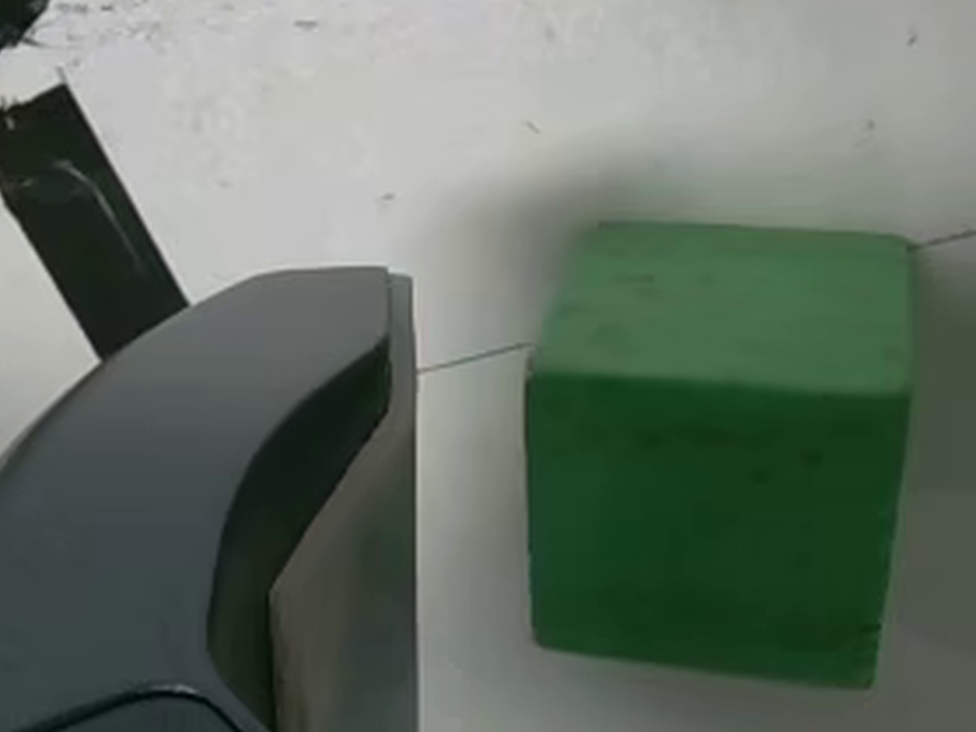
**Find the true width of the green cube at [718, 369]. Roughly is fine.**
about 36 mm

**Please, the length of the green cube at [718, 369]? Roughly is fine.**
about 52 mm

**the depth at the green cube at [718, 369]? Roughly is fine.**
about 133 mm

